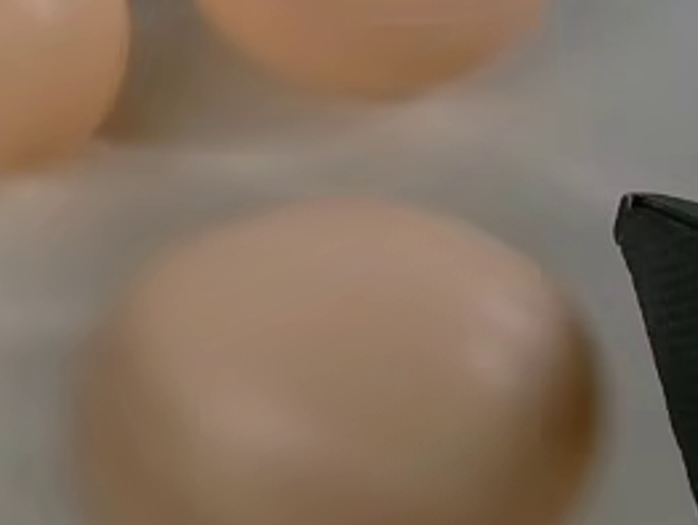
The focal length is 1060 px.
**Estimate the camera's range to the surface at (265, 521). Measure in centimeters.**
It's 8.5 centimeters away.

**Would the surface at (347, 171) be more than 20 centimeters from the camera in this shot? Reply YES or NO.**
NO

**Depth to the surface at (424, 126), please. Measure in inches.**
Close to 5.7 inches.

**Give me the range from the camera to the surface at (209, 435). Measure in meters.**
Roughly 0.087 meters.

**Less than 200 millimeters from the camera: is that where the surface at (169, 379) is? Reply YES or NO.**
YES

